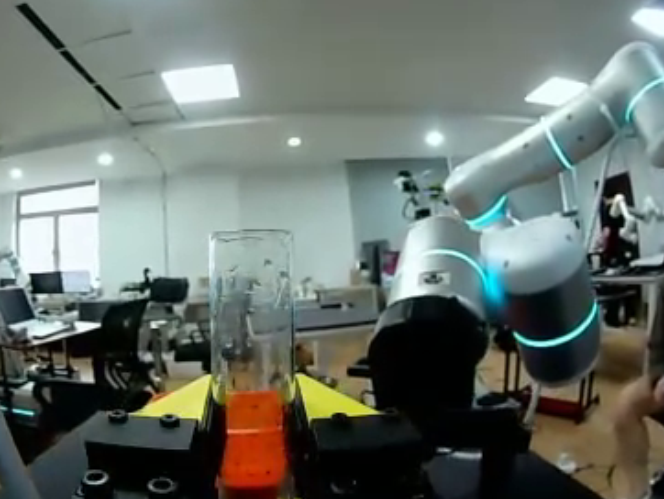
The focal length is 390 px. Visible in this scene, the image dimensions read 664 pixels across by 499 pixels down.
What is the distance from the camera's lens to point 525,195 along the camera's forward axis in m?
5.920

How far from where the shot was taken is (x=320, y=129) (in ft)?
13.906

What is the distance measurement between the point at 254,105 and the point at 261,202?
1.871 metres

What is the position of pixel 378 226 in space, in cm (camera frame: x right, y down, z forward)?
(68.2, -32.3, 561.7)

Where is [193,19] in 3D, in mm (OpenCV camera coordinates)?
(-834, -1505, 2094)

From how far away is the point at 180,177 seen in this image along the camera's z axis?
202.06 inches

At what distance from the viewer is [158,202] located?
5045mm

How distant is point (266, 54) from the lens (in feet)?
8.946

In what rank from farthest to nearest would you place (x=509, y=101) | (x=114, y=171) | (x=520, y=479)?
(x=114, y=171)
(x=509, y=101)
(x=520, y=479)

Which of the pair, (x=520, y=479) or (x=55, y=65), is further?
(x=55, y=65)

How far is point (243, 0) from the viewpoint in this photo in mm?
2023

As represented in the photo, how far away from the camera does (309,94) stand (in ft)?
11.683

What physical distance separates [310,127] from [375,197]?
5.950 ft

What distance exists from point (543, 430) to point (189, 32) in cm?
336.8

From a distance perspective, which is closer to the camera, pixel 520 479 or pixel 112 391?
pixel 520 479

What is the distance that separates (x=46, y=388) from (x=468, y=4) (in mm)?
3270

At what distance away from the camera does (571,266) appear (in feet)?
1.001
